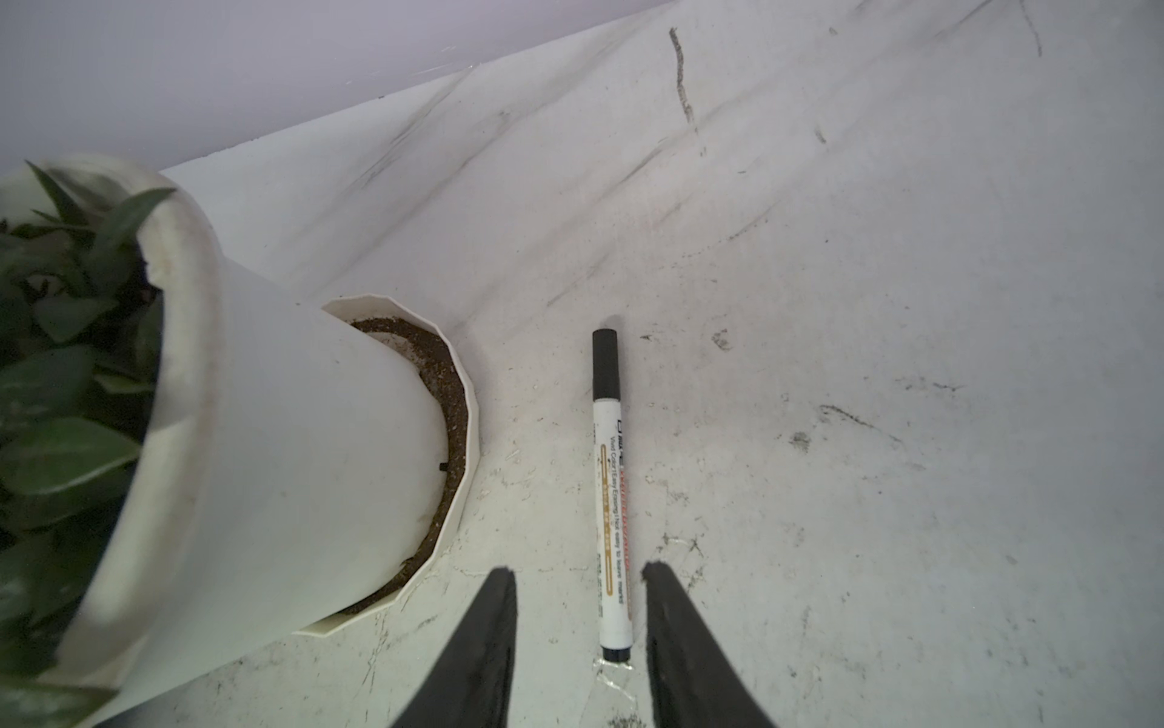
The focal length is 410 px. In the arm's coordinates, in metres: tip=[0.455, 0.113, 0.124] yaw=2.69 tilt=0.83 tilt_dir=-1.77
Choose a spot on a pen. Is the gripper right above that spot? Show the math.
Pen: pixel (610, 492)
Spot straight below the gripper: (626, 545)
Error right in the image ≈ -0.007 m
Error up in the image ≈ 0.021 m
Image right, in the arm's axes = (cos(yaw), sin(yaw)) = (cos(2.69), sin(2.69)) = (-0.900, 0.436)
Image up, in the arm's axes = (-sin(yaw), cos(yaw)) = (-0.436, -0.900)
Move = error right * image right + error up * image up = -0.007 * (-0.900, 0.436) + 0.021 * (-0.436, -0.900) = (-0.003, -0.022) m
Target = tip + move = (0.455, 0.113) + (-0.003, -0.022) = (0.452, 0.091) m
Distance to move = sqrt((-0.003)^2 + (-0.022)^2) = 0.022 m
Lined up (within 0.02 m)? 0.022 >= 0.02, so no
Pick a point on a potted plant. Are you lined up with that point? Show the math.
Potted plant: pixel (264, 441)
Spot straight below the gripper: (626, 545)
Error right in the image ≈ -0.081 m
Error up in the image ≈ 0.032 m
Image right, in the arm's axes = (cos(yaw), sin(yaw)) = (cos(2.69), sin(2.69)) = (-0.900, 0.436)
Image up, in the arm's axes = (-sin(yaw), cos(yaw)) = (-0.436, -0.900)
Move = error right * image right + error up * image up = -0.081 * (-0.900, 0.436) + 0.032 * (-0.436, -0.900) = (0.059, -0.064) m
Target = tip + move = (0.455, 0.113) + (0.059, -0.064) = (0.514, 0.049) m
Distance to move = sqrt(0.059^2 + (-0.064)^2) = 0.087 m
Lined up (within 0.02 m)? 0.087 >= 0.02, so no
